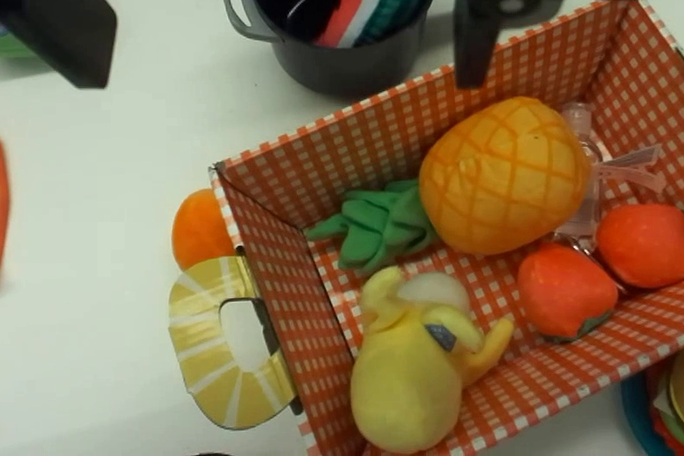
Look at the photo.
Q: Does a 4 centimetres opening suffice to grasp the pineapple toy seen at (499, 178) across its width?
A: No
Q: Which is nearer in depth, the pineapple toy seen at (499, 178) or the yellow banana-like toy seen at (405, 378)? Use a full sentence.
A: For the pineapple toy seen at (499, 178) versus the yellow banana-like toy seen at (405, 378), closer to the camera is the yellow banana-like toy.
